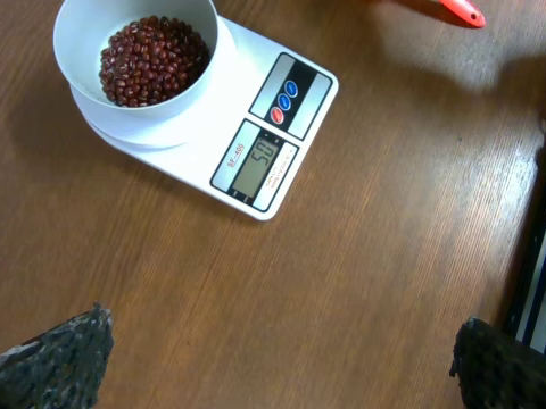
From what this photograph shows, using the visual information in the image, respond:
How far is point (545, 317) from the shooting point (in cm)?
30.3

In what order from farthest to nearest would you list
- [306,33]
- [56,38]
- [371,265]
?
[306,33] → [371,265] → [56,38]

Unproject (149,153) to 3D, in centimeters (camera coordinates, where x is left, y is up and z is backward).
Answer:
(10.5, 4.3, -32.0)

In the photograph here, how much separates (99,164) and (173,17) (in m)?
0.15

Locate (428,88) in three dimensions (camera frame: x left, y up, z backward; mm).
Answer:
(-154, 116, -358)

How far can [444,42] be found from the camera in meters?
0.37

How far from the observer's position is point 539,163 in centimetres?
34.5

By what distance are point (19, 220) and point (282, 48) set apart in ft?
0.93

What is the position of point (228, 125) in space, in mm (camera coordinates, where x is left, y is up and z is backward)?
(39, 69, -326)

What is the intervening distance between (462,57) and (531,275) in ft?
0.73

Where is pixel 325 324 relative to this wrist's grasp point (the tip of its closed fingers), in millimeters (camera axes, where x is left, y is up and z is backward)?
(-43, -70, -224)

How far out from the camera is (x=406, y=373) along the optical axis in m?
0.31

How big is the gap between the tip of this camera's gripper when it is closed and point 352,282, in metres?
0.24

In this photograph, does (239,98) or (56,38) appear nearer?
(56,38)

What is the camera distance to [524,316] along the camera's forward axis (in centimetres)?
30.4

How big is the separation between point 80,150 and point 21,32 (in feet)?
0.46

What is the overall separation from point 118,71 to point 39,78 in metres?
0.11

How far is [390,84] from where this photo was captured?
1.177 ft

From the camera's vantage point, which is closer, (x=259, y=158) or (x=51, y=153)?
(x=259, y=158)

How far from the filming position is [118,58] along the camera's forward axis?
31.1cm

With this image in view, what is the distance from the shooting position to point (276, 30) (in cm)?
36.9

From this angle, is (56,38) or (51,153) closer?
(56,38)

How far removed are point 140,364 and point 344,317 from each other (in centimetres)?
17.7

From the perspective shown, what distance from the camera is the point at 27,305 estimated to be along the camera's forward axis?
323 millimetres

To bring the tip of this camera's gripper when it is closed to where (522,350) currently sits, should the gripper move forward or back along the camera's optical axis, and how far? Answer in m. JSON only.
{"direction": "back", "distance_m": 0.022}

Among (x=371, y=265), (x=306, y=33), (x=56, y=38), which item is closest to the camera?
(x=56, y=38)

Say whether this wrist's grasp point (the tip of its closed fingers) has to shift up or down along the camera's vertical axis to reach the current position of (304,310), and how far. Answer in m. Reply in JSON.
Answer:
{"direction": "down", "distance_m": 0.059}
